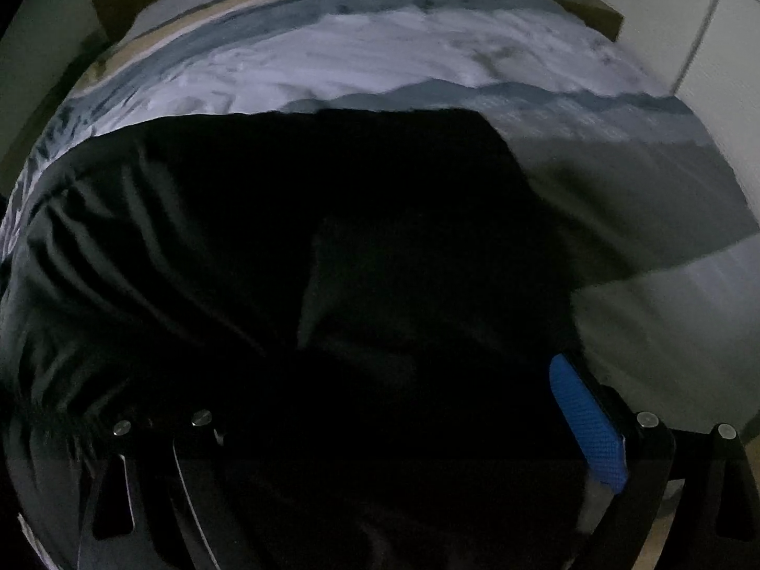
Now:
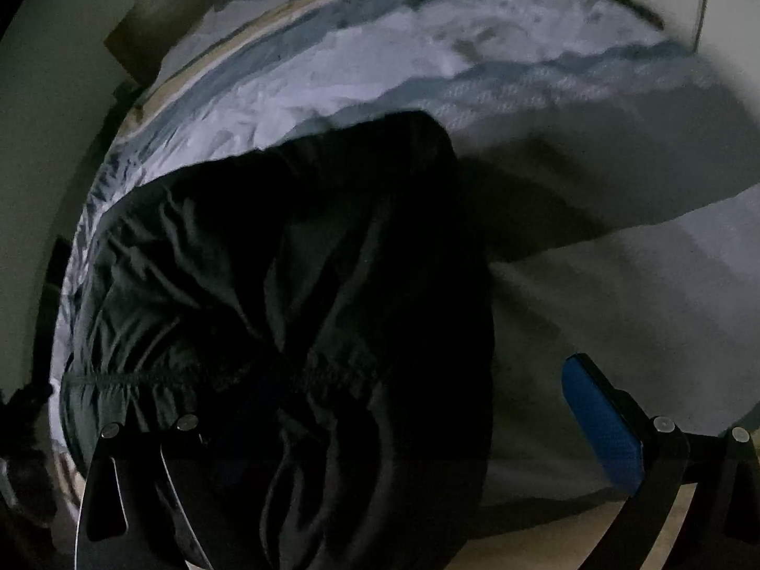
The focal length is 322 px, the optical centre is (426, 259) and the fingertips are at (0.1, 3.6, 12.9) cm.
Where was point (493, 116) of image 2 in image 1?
[525, 138]
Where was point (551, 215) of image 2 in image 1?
[586, 250]
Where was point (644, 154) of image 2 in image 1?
[658, 202]
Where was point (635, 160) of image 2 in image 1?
[652, 206]
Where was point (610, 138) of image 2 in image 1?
[631, 182]
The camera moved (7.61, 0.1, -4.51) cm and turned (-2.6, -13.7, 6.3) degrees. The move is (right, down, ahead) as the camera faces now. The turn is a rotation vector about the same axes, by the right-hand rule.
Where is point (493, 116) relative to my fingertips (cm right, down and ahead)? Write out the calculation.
Match in image 1: (525, 138)
Lens distortion: small
Corrected for the turn = (525, 138) rotated by (2.6, 13.7, -6.3) degrees = (603, 91)
Disparity in x = 603 - 493 = 110 px
Pixels from centre = 603 - 426 = 177 px
Depth = (focal length × move right - pixels from centre × move ahead) / disparity = (322 × 7.61 - 177 × (-4.51)) / 110 = (2450.42 - (-798.27)) / 110 = 3248.69 / 110 = 29.5 cm
Right of the camera ≈ 6.7 cm
Down from the camera ≈ -14.4 cm
From the fingertips = (right, down, depth) - fingertips = (6.7, -14.4, 29.5) - (0.1, 3.6, 12.9) = (6.6, -18.0, 16.6) cm
Between the fingers? no
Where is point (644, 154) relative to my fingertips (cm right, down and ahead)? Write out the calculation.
Match in image 1: (658, 202)
Lens distortion: too large to triangulate
Estimated depth ≈ 23.9 cm
Right of the camera ≈ 20.5 cm
Down from the camera ≈ -9.9 cm
From the fingertips = (right, down, depth) - fingertips = (20.5, -9.9, 23.9) - (0.1, 3.6, 12.9) = (20.4, -13.5, 11.0) cm
Between the fingers? no
